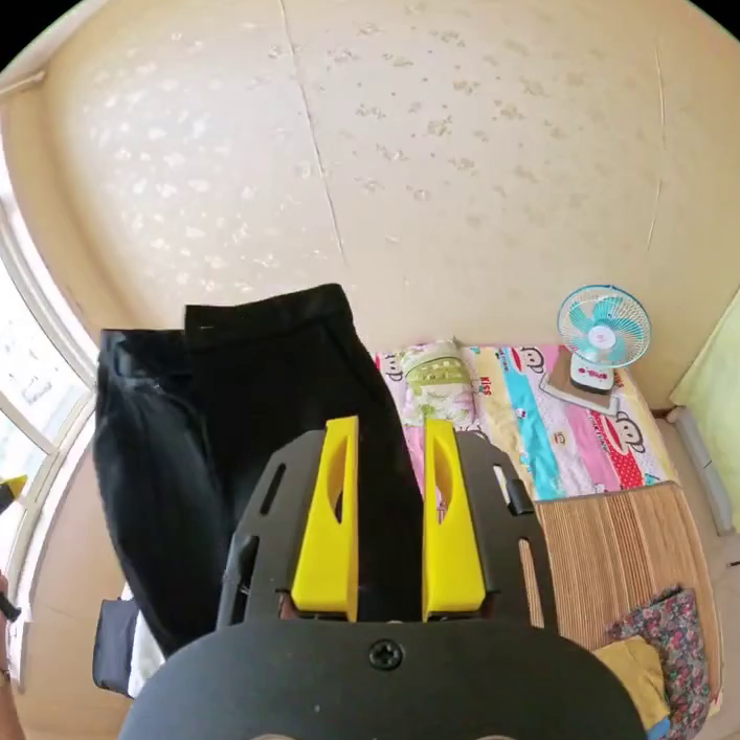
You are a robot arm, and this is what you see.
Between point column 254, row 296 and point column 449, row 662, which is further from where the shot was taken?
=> point column 254, row 296
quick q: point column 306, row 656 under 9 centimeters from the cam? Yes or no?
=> yes
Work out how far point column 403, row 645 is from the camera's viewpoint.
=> 3.7 centimeters
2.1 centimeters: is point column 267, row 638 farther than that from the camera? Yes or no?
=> yes
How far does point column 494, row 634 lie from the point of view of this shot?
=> 3.7 centimeters
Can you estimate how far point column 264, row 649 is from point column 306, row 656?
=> 0.8 centimeters
